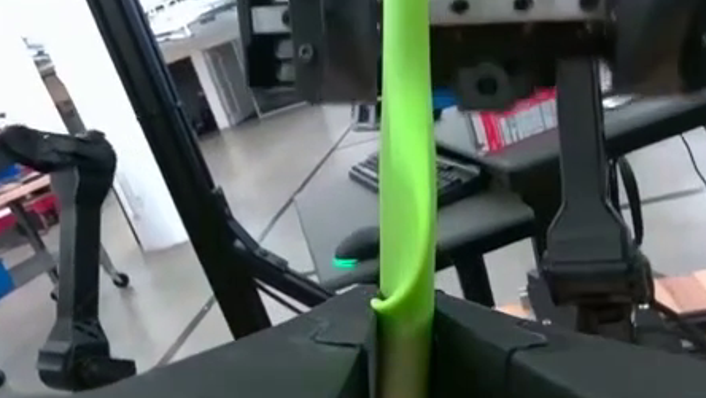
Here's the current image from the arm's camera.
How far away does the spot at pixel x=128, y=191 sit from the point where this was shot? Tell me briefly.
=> The depth at the spot at pixel x=128, y=191 is 425.7cm.
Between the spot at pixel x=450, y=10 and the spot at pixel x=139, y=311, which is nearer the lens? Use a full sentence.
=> For the spot at pixel x=139, y=311 versus the spot at pixel x=450, y=10, closer to the camera is the spot at pixel x=450, y=10.
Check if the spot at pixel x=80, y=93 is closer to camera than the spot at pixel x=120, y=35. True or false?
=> False.
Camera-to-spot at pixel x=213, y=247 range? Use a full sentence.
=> Along the camera's viewing axis, the spot at pixel x=213, y=247 is 52.8cm out.
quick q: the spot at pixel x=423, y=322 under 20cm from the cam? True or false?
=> True.
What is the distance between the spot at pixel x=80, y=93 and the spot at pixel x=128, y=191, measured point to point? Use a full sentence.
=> The spot at pixel x=80, y=93 and the spot at pixel x=128, y=191 sit about 84.3cm from each other.
